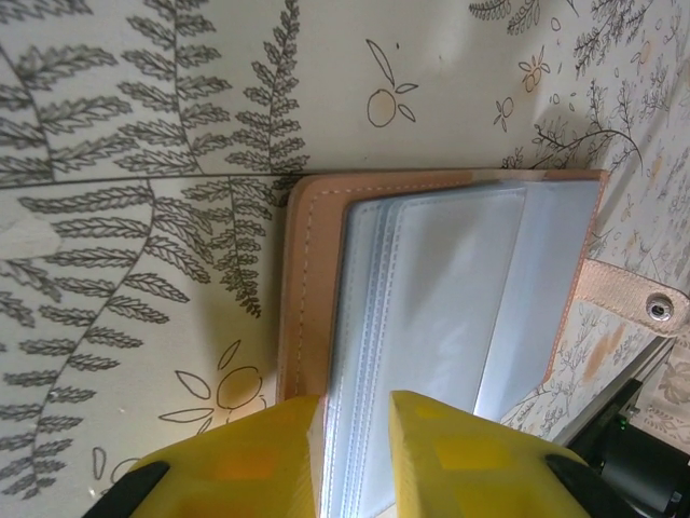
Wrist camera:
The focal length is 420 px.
Prompt: What's the camera depth reading for the surface at (x=170, y=448)?
Response: 6.8 cm

Prompt: The surface at (x=323, y=453) and the surface at (x=84, y=408): distance?
Response: 5.6 cm

Prompt: So how far away from us is the surface at (x=301, y=318) in this picture?
Response: 8.6 cm

Prompt: What is the distance between the camera and the surface at (x=432, y=288)?
Response: 10.4 cm

Prompt: i need the depth for the surface at (x=84, y=408)
Response: 6.8 cm

